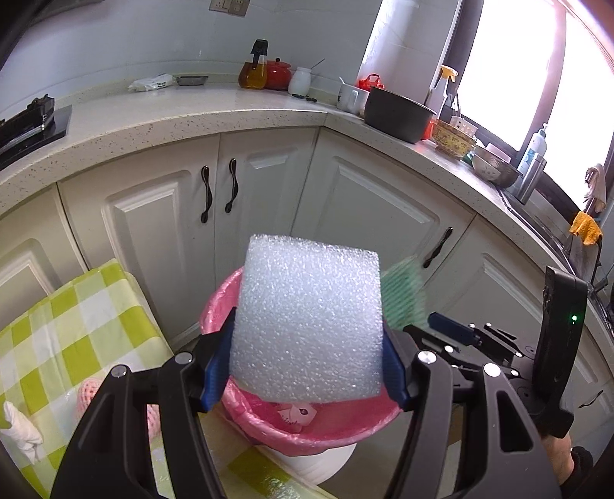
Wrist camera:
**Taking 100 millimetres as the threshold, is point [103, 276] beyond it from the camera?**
Yes

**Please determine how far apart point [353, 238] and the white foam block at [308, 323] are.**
592 millimetres

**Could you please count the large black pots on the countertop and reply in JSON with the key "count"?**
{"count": 1}

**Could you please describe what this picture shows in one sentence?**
A black gripper holds a bumpy white object above a pink-lined bin in a kitchen with white cabinets, a speckled countertop holding various kitchen items, and a green and white checked cloth on the left.

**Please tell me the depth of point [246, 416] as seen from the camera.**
151 millimetres

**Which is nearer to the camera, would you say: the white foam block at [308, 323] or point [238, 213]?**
The white foam block at [308, 323]

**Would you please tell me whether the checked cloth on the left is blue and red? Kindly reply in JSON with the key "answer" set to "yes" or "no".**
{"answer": "no"}

